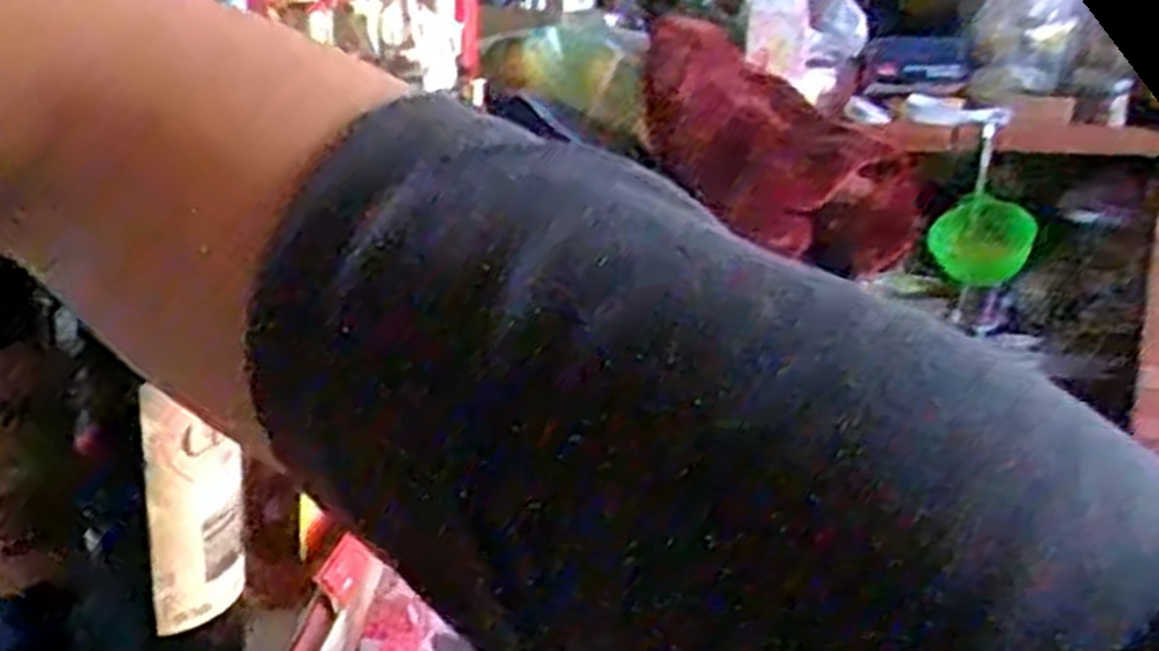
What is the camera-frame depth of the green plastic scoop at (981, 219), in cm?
179.1
